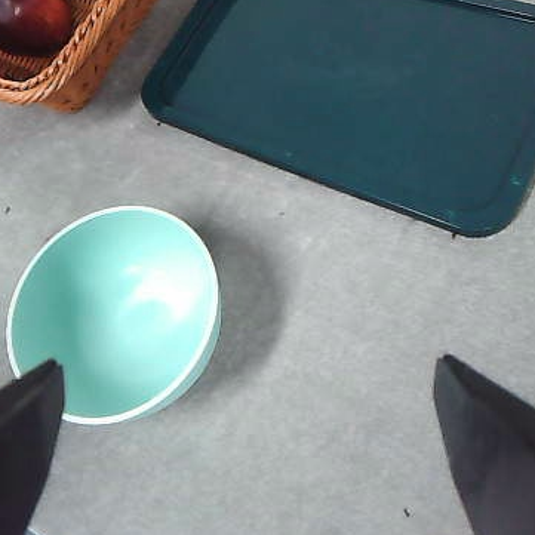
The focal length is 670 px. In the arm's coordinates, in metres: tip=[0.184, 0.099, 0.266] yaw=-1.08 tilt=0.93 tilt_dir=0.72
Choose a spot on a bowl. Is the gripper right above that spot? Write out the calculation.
Bowl: at (114, 314)
Going straight down, the gripper lands at: (390, 521)
Gap right in the picture: about -0.151 m
Gap up in the picture: about 0.114 m
Picture right, in the arm's axes = (cos(yaw), sin(yaw)) = (cos(-1.08), sin(-1.08)) = (0.471, -0.882)
Picture up, in the arm's axes = (-sin(yaw), cos(yaw)) = (0.882, 0.471)
Move = gap right * picture right + gap up * picture up = -0.151 * (0.471, -0.882) + 0.114 * (0.882, 0.471) = (0.029, 0.187) m
Goal = tip + move = (0.184, 0.099) + (0.029, 0.187) = (0.213, 0.286) m
Distance to move = sqrt(0.029^2 + 0.187^2) = 0.189 m
Lined up (within 0.02 m)? 0.189 >= 0.02, so no
